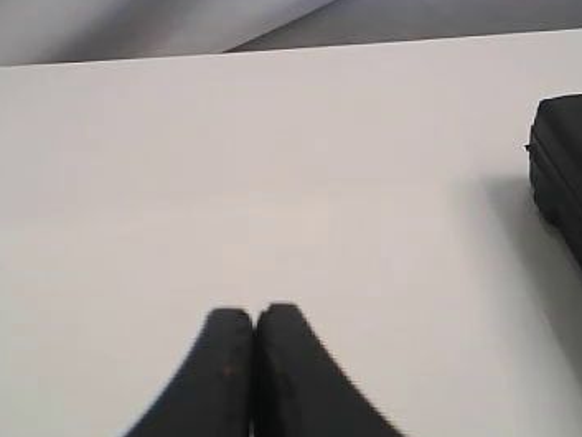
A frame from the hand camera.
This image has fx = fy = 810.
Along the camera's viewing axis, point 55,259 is 46.5 centimeters out.
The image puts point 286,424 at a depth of 8.5 centimeters.
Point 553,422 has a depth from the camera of 35.4 centimeters.
